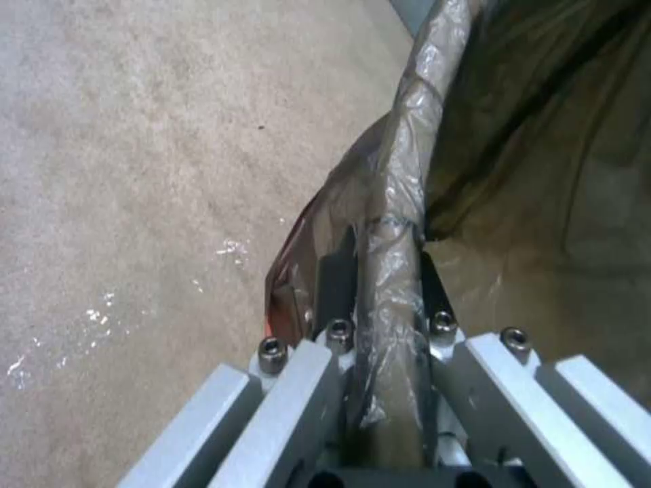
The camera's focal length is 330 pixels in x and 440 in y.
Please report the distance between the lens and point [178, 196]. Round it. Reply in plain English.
The camera is separated from point [178, 196] by 17 inches.

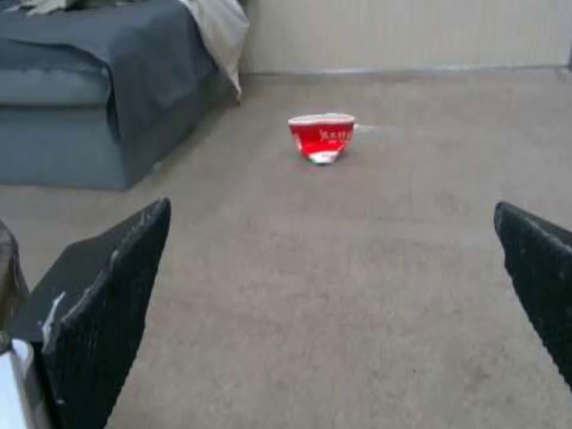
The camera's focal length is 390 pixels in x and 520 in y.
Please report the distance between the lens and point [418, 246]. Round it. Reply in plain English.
The camera is separated from point [418, 246] by 27 inches.

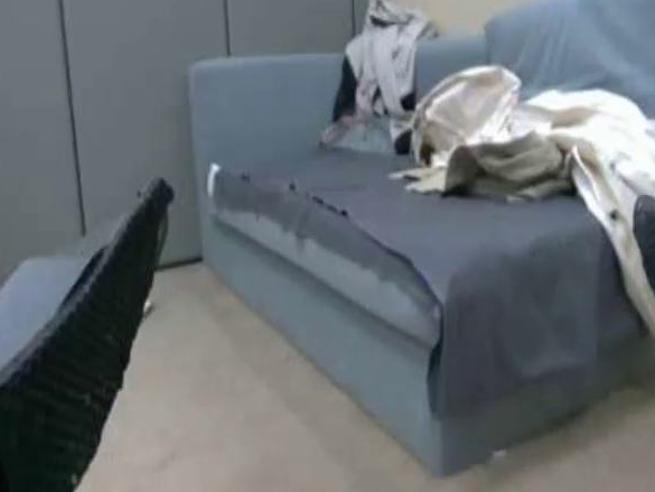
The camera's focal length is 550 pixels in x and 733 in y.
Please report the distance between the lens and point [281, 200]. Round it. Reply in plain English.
The camera is separated from point [281, 200] by 47 inches.

